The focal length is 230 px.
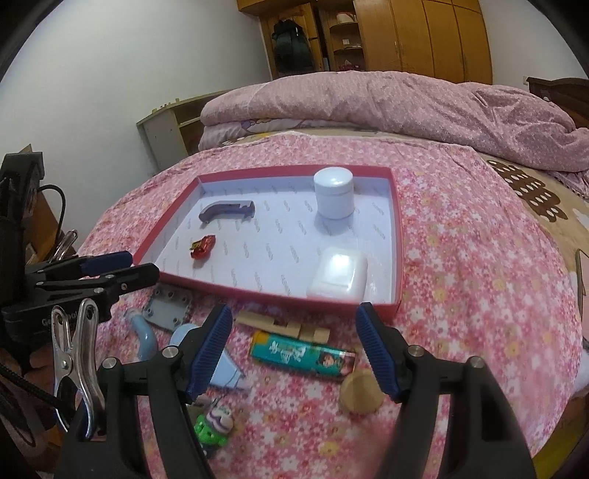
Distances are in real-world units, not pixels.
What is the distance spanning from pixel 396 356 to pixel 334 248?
0.13 meters

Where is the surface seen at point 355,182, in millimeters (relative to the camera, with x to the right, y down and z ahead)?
(74, -80, 263)

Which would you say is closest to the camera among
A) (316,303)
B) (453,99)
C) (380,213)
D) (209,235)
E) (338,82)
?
(316,303)

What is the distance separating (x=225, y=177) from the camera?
0.31 meters

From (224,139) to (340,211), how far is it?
2.566ft

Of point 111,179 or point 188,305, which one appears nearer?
point 188,305

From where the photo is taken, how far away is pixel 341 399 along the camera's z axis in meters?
0.12

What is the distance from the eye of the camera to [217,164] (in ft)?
1.59

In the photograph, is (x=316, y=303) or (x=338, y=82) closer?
(x=316, y=303)

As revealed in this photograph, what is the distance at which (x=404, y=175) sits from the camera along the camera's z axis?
273 millimetres

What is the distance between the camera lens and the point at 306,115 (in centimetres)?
66.1

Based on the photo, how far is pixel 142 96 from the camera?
3.672 feet

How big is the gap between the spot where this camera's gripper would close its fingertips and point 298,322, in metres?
0.05

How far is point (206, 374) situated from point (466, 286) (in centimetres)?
19.1

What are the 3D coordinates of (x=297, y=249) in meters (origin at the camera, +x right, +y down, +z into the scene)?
(0.002, 0.001, 0.223)

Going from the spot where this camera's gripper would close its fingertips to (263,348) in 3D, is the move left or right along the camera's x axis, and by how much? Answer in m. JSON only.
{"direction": "left", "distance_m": 0.025}

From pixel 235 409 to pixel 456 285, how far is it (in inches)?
8.16

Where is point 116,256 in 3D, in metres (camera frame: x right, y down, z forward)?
(-0.177, 0.008, 0.173)

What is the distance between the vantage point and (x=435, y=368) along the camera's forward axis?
0.06m

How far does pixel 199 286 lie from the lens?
0.19 m

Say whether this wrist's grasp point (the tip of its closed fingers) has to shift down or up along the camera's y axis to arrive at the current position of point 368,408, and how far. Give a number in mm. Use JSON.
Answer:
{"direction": "down", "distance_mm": 67}

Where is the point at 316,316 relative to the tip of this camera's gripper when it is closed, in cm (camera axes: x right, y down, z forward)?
(1.6, 1.8, 4.5)

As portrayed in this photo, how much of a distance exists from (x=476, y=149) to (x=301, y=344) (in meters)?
0.64

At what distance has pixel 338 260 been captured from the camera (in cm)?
18.2

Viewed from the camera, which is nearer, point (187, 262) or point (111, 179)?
point (187, 262)

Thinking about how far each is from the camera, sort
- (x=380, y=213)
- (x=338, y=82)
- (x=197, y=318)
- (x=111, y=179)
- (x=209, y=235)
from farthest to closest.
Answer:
(x=111, y=179) > (x=338, y=82) > (x=209, y=235) > (x=380, y=213) > (x=197, y=318)

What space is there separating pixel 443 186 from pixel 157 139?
1.72 m
